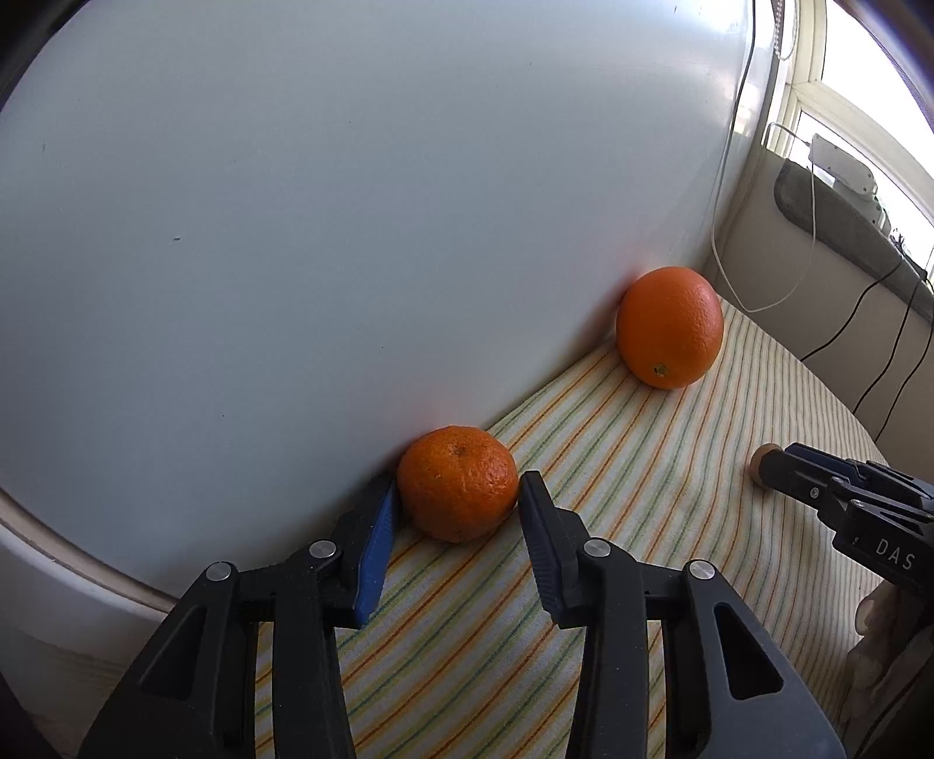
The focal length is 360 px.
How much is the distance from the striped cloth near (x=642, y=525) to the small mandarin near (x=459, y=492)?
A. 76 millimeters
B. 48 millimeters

A

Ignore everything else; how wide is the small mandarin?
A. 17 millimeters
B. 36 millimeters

B

